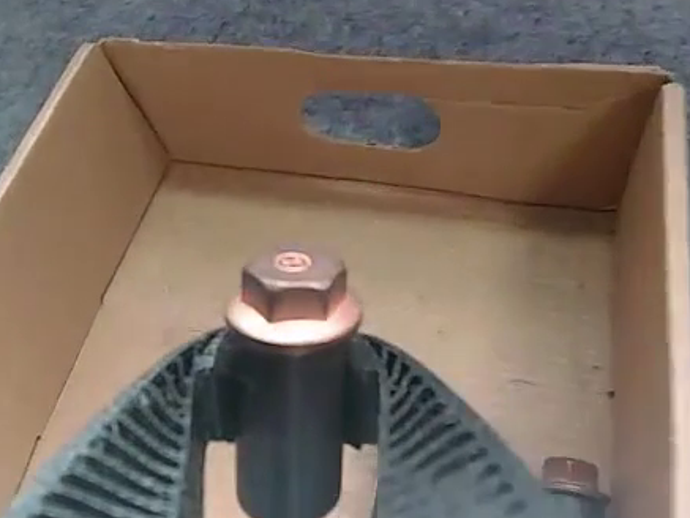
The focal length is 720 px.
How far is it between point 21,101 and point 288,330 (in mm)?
298

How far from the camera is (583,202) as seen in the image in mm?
258

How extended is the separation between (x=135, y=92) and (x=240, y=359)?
190mm

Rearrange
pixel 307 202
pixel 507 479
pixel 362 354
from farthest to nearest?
pixel 307 202 > pixel 362 354 > pixel 507 479

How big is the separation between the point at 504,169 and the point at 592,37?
0.318 feet

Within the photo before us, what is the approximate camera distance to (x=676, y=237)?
6.91 inches

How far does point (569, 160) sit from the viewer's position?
0.788 ft

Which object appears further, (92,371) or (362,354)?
(92,371)

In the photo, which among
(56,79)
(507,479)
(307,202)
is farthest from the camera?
(56,79)

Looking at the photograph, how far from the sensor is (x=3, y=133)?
0.340m

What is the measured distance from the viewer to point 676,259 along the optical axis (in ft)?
0.567

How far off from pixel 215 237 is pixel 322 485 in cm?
17.7

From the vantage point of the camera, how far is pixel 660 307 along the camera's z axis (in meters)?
0.176

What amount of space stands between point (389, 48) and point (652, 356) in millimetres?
195

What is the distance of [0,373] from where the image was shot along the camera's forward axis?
0.738 feet

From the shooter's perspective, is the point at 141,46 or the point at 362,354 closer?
the point at 362,354

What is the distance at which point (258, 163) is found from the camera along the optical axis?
0.950 ft

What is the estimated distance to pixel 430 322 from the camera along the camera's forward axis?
0.818ft

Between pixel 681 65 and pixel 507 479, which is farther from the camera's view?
pixel 681 65

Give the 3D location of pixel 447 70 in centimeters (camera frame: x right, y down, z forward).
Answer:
(3.2, -5.9, 22.1)

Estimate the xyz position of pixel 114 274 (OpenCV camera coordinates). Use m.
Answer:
(-0.088, 0.006, 0.276)

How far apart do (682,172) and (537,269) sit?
75mm

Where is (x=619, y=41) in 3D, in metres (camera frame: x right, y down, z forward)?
(0.117, -0.092, 0.299)
